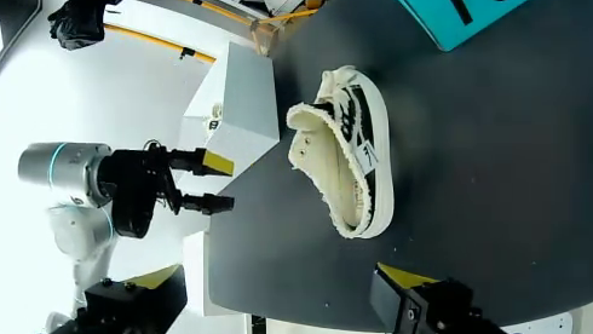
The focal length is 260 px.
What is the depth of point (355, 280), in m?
0.328
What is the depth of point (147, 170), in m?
0.289
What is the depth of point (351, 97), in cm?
32.5
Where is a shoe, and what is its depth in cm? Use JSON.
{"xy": [346, 154], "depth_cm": 28.3}
